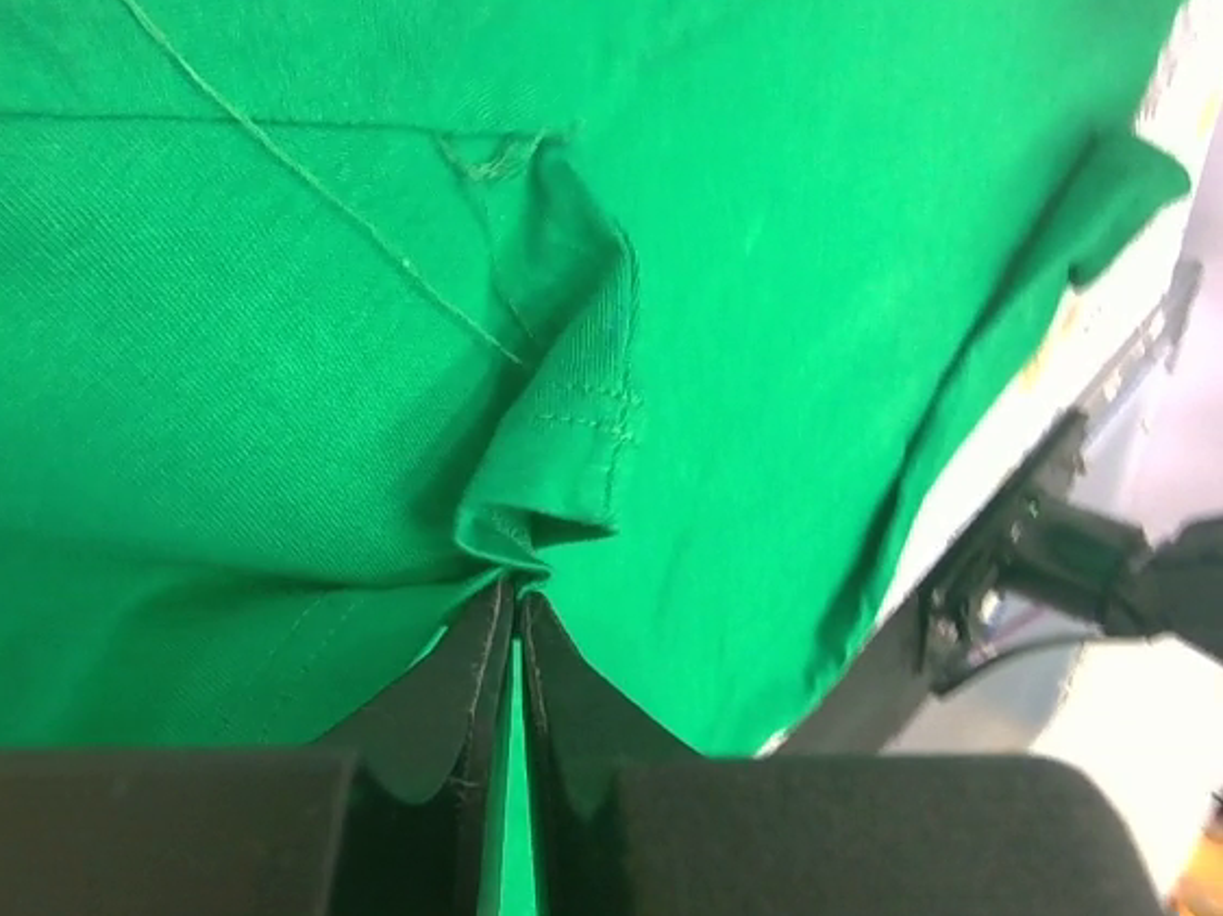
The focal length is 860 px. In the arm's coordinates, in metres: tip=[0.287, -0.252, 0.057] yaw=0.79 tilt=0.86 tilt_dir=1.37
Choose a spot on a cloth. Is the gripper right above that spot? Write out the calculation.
Cloth: at (286, 307)
Spot straight below the gripper: (416, 551)
Gap right in the image ≈ -0.017 m
Gap up in the image ≈ 0.049 m
Image right, in the arm's axes = (cos(yaw), sin(yaw)) = (cos(0.79), sin(0.79)) = (0.704, 0.710)
Image up, in the arm's axes = (-sin(yaw), cos(yaw)) = (-0.710, 0.704)
Move = gap right · image right + gap up · image up = -0.017 · (0.704, 0.710) + 0.049 · (-0.710, 0.704) = (-0.047, 0.022) m
Target = tip + move = (0.287, -0.252) + (-0.047, 0.022) = (0.240, -0.230) m
Length of the move = √((-0.047)² + 0.022²) = 0.052 m
Lined up (within 0.02 m)? 0.052 ≥ 0.02, so no
